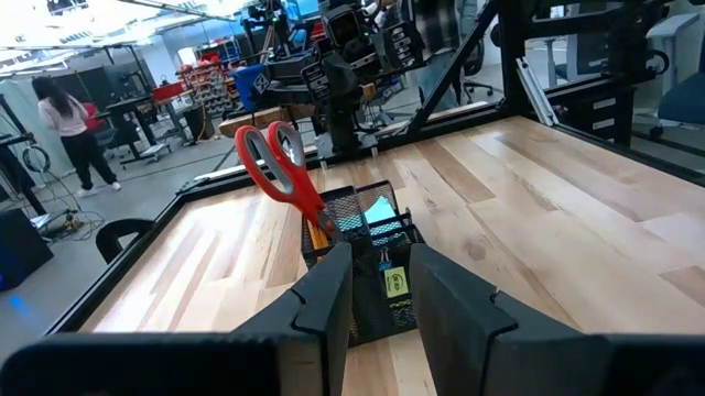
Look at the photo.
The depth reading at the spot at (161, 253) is 56 centimeters.
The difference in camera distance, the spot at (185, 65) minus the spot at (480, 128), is 398 centimeters.
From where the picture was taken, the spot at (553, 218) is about 39 centimeters away.
